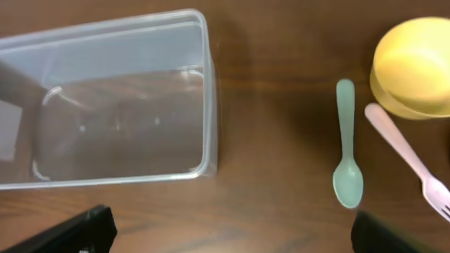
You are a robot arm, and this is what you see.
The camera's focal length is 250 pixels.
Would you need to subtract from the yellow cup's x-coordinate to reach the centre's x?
yes
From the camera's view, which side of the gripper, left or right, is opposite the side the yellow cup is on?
left
